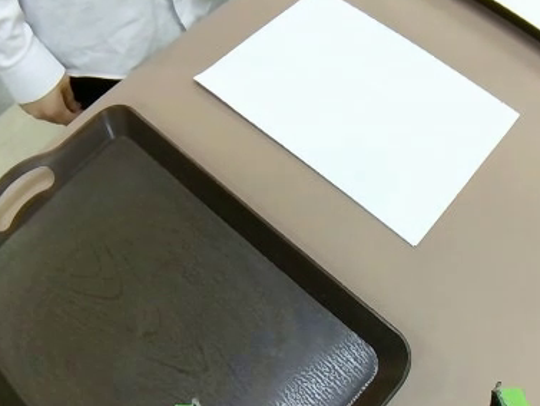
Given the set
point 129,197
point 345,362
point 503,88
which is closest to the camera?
point 345,362

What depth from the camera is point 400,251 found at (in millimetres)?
465

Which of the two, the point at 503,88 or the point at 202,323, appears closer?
the point at 202,323

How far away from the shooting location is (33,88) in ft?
2.102

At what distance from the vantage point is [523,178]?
19.55 inches

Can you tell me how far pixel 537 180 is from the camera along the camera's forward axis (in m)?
0.495

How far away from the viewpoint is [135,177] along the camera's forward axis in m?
0.506

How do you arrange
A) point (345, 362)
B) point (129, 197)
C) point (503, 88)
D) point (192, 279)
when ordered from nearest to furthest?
point (345, 362) → point (192, 279) → point (129, 197) → point (503, 88)

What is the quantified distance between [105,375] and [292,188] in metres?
0.245

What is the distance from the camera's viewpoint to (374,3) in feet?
2.010

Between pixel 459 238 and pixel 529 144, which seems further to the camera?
pixel 529 144

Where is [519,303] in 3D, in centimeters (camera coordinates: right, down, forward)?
(23.2, 9.2, 43.7)

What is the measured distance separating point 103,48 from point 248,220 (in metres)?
0.396

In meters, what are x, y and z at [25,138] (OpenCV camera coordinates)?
(-0.839, -0.230, 1.635)

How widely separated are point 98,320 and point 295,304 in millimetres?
179

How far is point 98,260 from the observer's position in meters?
0.467

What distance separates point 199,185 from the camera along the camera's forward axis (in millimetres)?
484

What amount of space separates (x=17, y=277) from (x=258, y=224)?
0.242 meters

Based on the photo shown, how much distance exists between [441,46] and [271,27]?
204 mm

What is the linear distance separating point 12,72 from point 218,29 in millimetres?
283

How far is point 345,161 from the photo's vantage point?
1.667 feet

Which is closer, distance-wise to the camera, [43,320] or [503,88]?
[43,320]

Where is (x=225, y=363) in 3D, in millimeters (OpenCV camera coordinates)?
(-39, 134, 421)
